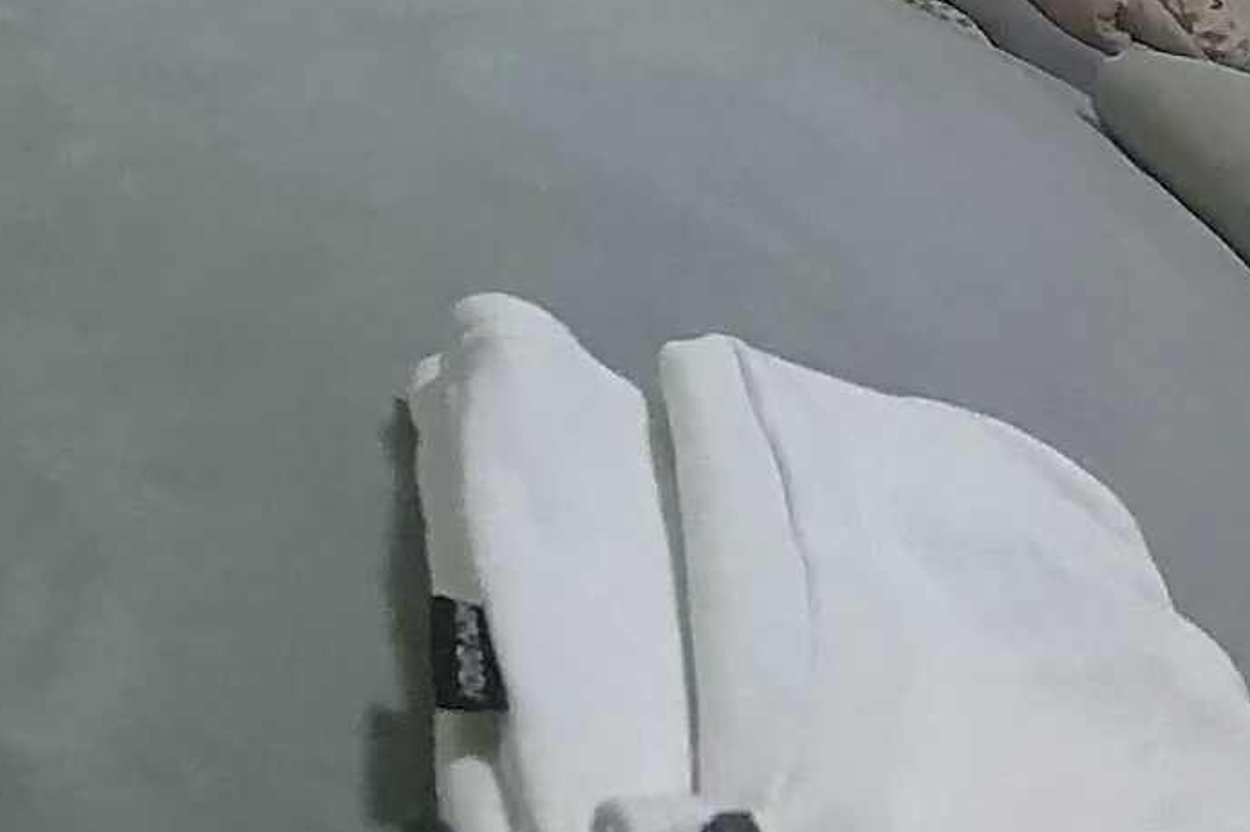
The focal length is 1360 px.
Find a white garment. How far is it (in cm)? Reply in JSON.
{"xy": [546, 526], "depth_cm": 20.2}
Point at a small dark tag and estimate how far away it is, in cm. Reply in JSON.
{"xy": [465, 672], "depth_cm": 18.4}
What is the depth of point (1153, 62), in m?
1.35
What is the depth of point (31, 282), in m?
0.26
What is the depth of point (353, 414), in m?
0.27
